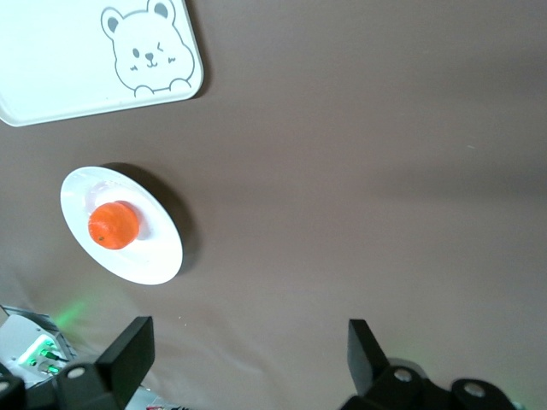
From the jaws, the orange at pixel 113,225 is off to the left as seen in the photo.
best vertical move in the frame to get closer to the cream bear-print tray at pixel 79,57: up
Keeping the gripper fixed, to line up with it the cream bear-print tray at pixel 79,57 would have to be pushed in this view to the right.
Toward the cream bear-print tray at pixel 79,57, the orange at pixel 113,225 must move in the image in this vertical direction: up.
